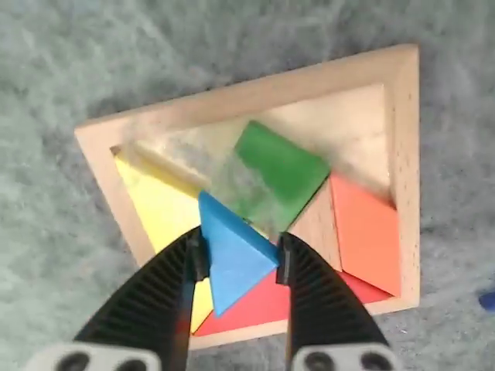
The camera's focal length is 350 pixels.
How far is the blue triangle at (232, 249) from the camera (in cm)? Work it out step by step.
Real size ~ 2.1 cm
Edges: (209, 253), (271, 244)
Apparent size = sqrt((271 - 209)**2 + (253 - 244)**2) = 63 px
Depth = focal length * real size / apparent size = 350 * 2.1 / 63 = 11.7 cm
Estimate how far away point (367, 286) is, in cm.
15.9
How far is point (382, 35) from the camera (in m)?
0.121
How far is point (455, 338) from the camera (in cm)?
19.1
